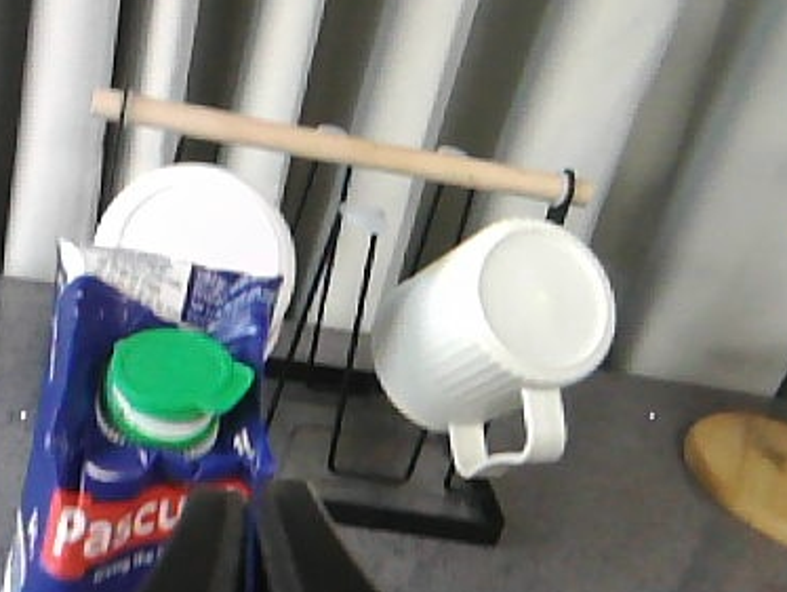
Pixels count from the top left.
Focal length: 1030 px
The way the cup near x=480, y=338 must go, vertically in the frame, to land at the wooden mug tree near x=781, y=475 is down.
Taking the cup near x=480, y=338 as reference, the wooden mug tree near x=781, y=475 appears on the right side in the photo.
